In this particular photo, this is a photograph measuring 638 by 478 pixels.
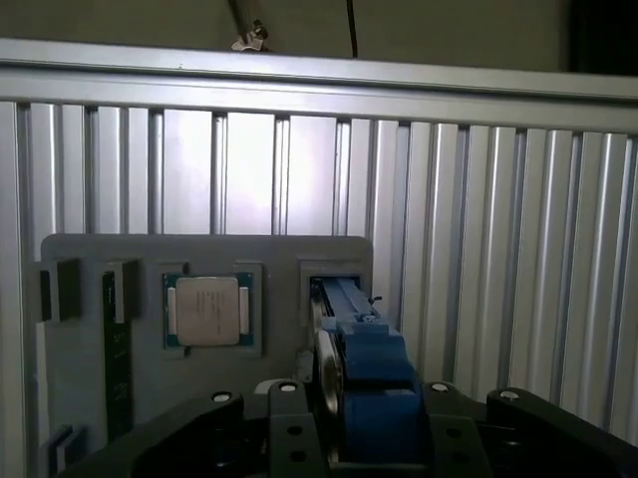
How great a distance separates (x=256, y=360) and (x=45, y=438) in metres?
0.151

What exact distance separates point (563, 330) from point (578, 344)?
0.051 ft

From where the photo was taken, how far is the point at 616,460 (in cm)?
8.0

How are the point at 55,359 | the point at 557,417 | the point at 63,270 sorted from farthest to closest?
the point at 55,359 > the point at 63,270 > the point at 557,417

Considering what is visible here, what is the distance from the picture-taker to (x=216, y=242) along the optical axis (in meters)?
0.245

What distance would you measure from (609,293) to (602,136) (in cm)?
11.0

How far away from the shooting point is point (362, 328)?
0.393 ft

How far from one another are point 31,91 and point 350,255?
8.67 inches

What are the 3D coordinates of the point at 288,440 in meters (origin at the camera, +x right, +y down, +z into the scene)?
(-0.007, 0.042, 0.084)

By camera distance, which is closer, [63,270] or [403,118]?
[63,270]

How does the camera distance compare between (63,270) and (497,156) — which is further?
(497,156)

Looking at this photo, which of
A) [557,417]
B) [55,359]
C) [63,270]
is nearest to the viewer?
[557,417]

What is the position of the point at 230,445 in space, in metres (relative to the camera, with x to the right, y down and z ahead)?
(-0.023, 0.053, 0.102)

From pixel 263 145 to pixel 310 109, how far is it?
3.8 cm

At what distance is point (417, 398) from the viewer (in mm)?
106

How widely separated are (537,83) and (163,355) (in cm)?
30.0

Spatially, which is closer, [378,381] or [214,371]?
[378,381]

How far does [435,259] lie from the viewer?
265mm

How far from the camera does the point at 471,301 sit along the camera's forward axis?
0.270 m

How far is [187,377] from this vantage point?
0.252m

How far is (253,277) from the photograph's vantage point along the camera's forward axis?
24.2cm

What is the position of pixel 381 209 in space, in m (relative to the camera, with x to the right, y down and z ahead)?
(0.040, -0.023, 0.260)

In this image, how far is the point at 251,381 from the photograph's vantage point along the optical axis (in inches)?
10.05
